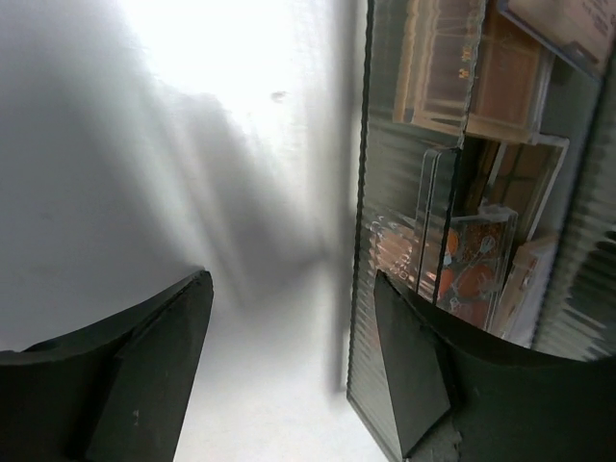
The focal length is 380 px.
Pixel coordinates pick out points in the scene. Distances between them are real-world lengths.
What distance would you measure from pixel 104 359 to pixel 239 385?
4.69 inches

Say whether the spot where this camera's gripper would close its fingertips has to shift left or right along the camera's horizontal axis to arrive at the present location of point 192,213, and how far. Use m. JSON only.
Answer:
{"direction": "left", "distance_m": 0.036}

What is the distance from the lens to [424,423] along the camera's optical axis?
8.7cm

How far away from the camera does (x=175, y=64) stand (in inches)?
4.55

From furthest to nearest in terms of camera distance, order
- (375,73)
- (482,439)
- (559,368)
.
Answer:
(375,73) > (482,439) > (559,368)

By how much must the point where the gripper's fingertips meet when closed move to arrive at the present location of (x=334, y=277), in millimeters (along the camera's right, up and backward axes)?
(19, -3, -30)

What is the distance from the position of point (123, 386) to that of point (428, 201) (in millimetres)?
97

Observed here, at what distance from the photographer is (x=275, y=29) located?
12.4 cm

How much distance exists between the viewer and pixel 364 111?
14.7cm

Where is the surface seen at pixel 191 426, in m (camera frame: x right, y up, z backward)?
(-0.056, -0.091, -0.178)

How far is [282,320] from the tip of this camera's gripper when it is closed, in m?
0.035

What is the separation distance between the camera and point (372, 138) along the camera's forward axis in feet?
0.466

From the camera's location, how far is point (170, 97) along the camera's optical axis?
0.119 metres

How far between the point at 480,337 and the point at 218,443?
160 mm

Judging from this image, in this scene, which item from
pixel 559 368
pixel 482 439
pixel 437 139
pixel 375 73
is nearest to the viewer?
pixel 559 368

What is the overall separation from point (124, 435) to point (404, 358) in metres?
0.072

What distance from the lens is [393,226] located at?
0.139 meters

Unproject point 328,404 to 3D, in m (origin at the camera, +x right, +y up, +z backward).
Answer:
(0.012, -0.097, -0.218)

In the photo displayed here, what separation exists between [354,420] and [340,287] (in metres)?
0.106

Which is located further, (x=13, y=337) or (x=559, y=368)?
(x=13, y=337)

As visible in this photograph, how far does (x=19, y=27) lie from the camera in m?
0.097

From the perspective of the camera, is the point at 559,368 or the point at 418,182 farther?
the point at 418,182

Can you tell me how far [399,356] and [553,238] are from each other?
0.276 ft

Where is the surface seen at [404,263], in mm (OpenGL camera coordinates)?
(35, -10, -136)

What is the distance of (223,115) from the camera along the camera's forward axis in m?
0.128

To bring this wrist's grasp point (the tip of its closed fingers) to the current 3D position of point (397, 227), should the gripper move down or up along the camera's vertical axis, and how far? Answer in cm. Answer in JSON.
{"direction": "up", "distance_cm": 2.0}

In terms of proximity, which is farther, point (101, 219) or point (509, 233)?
point (509, 233)
